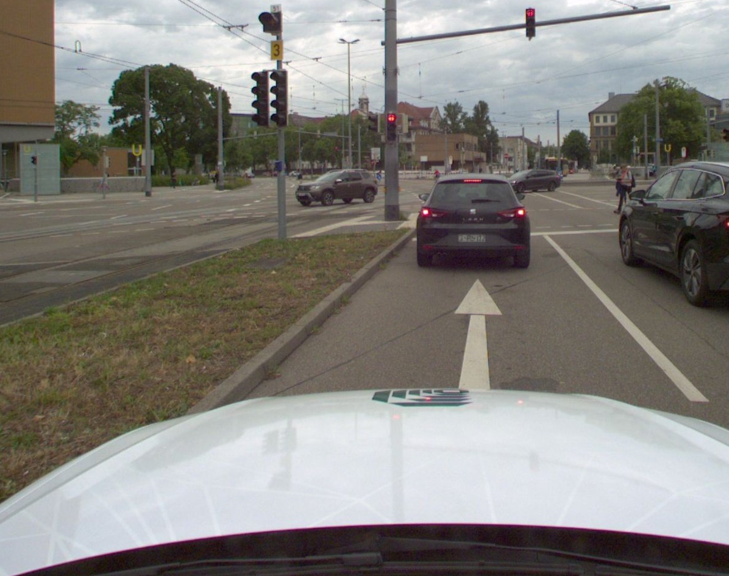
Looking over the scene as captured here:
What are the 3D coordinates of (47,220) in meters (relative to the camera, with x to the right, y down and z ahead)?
(-10.94, -2.42, 21.60)

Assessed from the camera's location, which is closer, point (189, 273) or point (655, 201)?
point (655, 201)

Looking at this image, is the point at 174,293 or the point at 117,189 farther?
the point at 117,189

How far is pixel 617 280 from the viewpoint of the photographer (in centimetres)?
779

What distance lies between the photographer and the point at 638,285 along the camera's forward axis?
745 cm

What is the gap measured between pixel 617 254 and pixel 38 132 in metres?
76.6

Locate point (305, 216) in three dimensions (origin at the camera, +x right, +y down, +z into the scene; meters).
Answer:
(-2.00, -2.50, 20.91)

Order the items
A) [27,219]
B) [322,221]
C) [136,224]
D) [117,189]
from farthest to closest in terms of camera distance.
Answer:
[117,189] > [27,219] > [136,224] > [322,221]

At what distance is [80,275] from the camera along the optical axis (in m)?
9.55

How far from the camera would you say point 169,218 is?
71.7 ft

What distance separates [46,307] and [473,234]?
5.30 metres

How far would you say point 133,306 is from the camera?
21.7 ft

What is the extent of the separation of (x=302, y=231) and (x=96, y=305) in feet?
27.4

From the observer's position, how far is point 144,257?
37.4 ft

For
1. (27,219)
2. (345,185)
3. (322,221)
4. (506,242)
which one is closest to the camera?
(506,242)

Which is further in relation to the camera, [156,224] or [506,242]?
[156,224]

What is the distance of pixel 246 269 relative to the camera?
29.1 feet

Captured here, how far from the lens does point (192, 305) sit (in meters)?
6.70

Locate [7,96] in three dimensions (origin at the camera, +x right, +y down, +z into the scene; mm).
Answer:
(-40693, -21800, 68386)

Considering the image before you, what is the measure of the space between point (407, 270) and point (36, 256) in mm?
7376

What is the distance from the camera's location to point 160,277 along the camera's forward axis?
8464 millimetres

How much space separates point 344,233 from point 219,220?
7.69 meters

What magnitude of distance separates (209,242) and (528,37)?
10326 millimetres
